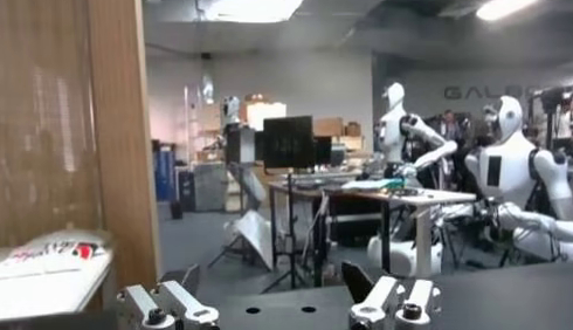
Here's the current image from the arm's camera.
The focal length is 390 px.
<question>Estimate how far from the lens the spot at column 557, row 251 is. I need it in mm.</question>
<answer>1777 mm</answer>
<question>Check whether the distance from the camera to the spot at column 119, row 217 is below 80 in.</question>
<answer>Yep</answer>
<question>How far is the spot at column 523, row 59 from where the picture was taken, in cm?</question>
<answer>729.8 cm</answer>
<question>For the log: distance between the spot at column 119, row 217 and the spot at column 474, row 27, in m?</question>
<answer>7.696 m</answer>
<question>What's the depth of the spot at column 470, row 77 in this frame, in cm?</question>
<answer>749.1 cm</answer>
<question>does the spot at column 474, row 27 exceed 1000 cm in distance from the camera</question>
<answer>Nope</answer>
